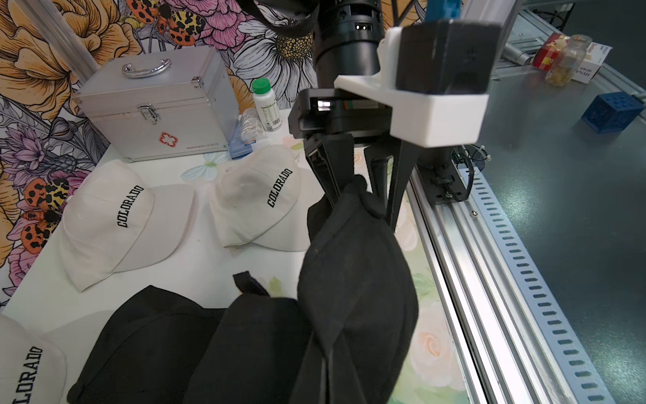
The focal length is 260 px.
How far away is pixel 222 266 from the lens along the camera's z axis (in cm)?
44.8

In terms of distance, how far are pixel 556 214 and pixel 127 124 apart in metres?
0.830

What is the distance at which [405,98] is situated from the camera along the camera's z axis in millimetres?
118

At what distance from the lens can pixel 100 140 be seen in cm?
69.1

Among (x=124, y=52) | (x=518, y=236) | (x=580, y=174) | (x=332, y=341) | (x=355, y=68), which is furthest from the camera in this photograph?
(x=124, y=52)

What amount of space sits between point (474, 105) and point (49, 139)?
31.26 inches

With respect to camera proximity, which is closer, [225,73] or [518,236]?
[518,236]

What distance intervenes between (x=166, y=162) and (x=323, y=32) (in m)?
0.566

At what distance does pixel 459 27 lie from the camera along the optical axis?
9.7 cm

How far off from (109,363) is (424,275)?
397 mm

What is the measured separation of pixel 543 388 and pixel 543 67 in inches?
27.44

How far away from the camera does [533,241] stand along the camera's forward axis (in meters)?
0.404

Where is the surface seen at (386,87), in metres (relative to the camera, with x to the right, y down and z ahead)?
(0.031, -0.053, 0.126)

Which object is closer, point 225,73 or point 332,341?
point 332,341

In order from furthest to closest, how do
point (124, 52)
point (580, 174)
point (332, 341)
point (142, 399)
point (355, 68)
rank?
point (124, 52), point (580, 174), point (142, 399), point (355, 68), point (332, 341)

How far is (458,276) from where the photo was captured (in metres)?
0.393

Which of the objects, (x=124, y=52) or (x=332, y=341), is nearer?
(x=332, y=341)

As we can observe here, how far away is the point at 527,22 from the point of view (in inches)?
31.30

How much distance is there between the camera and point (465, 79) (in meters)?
0.106

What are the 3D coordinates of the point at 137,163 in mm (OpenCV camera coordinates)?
(-441, -86, 630)

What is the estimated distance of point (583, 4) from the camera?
86.9 cm

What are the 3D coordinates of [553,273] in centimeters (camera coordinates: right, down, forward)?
(33.9, 9.9, 37.3)

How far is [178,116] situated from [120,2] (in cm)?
26.9
